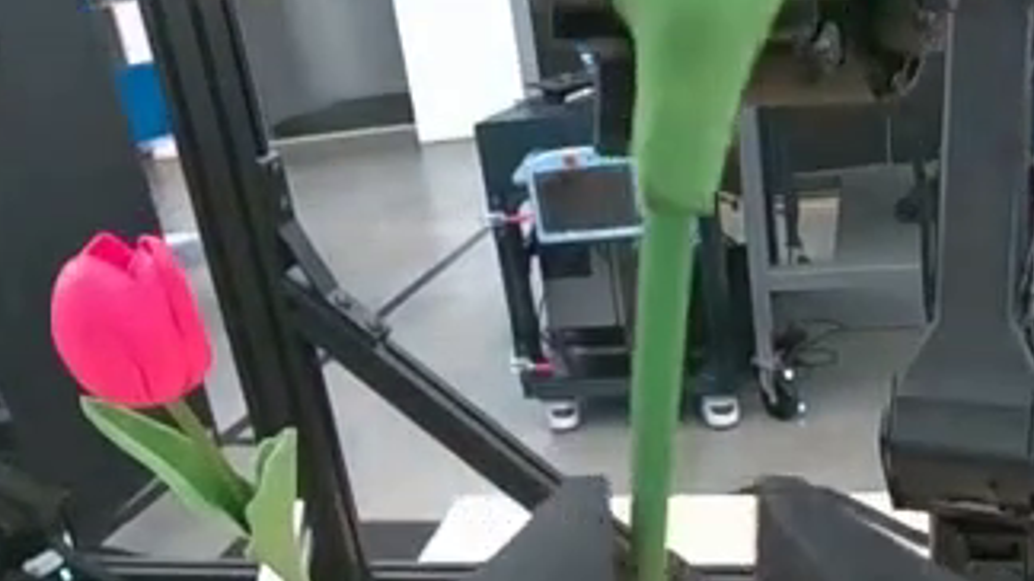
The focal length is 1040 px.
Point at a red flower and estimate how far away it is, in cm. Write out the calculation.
Position in the image: (122, 304)
Edges: (97, 239), (152, 405)
Size in the image = sqrt((152 - 97)^2 + (405 - 239)^2) = 175 px
Actual size: about 4.5 cm
Distance from the camera = focal length * actual size / size in the image = 1040 * 4.5 / 175 = 26.7 cm
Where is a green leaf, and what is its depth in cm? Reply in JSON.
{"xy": [145, 438], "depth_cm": 30.5}
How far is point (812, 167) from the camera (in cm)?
327.5
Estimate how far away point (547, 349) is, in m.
2.912
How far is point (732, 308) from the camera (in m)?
2.845
